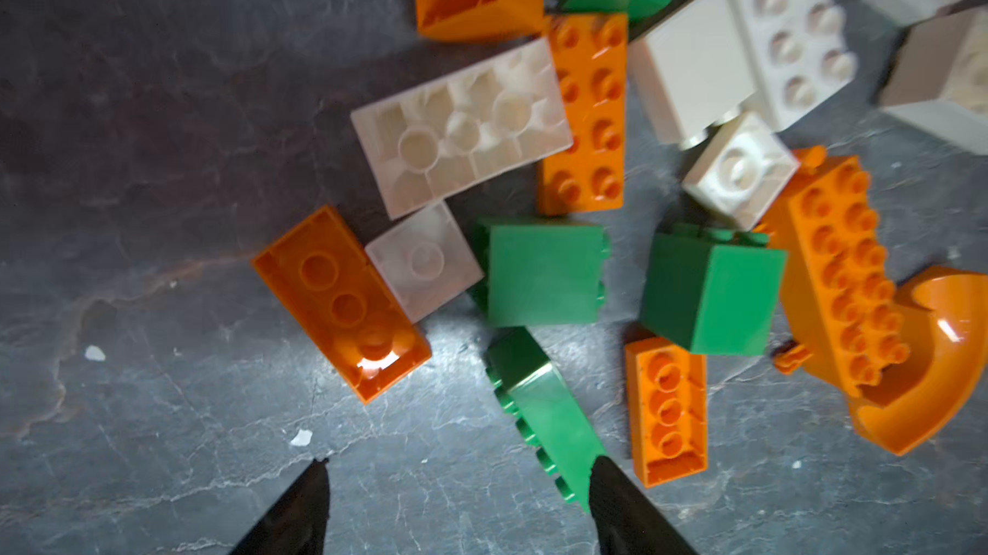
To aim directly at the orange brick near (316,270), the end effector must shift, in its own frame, up.
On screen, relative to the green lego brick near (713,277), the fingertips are lower.
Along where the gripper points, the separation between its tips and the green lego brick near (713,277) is 5 centimetres.
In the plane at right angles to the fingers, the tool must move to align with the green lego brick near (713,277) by 9 centimetres to the right and 3 centimetres up.
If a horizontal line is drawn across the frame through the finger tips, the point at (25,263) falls above it.
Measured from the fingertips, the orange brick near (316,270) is 8 centimetres away.
